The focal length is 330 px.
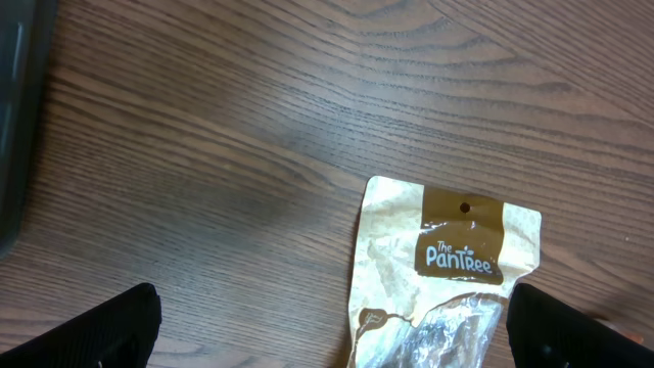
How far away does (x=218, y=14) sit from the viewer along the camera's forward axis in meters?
0.202

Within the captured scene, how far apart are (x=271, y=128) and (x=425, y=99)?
11.1cm

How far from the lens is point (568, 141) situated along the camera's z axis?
0.264 metres

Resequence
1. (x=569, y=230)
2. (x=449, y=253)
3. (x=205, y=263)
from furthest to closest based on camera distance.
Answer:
(x=569, y=230), (x=449, y=253), (x=205, y=263)

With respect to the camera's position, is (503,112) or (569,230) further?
(569,230)

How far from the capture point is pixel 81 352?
6.7cm

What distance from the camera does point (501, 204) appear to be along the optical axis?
266mm

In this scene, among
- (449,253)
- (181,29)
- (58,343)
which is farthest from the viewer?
(449,253)

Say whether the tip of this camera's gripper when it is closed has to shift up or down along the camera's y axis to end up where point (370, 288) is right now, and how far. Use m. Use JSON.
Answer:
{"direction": "down", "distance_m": 0.046}

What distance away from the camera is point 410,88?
0.763ft

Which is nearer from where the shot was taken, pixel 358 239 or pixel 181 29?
pixel 181 29

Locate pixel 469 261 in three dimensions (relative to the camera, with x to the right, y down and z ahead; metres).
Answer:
(0.111, 0.060, 0.259)

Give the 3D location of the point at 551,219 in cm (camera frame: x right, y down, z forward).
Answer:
(18.9, 2.9, 27.9)

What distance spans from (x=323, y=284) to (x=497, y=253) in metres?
0.140

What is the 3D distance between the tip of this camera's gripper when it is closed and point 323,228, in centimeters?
15.0

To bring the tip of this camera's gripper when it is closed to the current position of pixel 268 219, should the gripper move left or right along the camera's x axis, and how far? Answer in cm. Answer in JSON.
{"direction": "left", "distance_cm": 4.1}

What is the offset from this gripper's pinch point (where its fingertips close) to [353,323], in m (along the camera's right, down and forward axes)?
(0.021, 0.076, 0.166)

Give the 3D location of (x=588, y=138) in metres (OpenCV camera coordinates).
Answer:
(0.212, -0.038, 0.267)

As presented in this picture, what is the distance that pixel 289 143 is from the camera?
0.227 metres

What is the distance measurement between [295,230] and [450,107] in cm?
14.3

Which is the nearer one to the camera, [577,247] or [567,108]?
[567,108]

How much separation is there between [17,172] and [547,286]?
0.401 meters

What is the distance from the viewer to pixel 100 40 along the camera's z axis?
19.4 centimetres

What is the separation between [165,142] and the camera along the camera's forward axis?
0.213 metres

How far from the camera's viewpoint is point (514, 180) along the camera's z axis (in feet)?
0.866

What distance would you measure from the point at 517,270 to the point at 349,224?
148 millimetres

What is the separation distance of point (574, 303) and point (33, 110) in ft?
1.445
